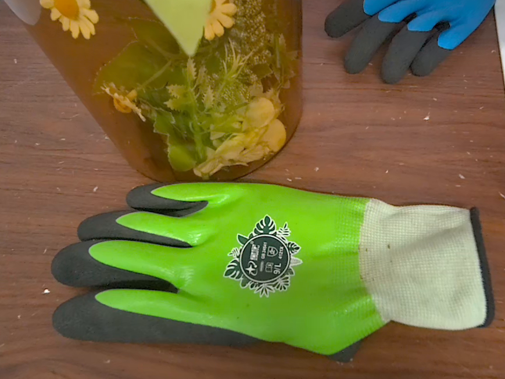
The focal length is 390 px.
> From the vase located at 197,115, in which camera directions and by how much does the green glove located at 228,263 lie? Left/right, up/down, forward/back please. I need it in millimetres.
Right: 16 millimeters, down: 77 millimeters and forward: 3 millimeters.
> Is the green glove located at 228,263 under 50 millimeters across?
No.
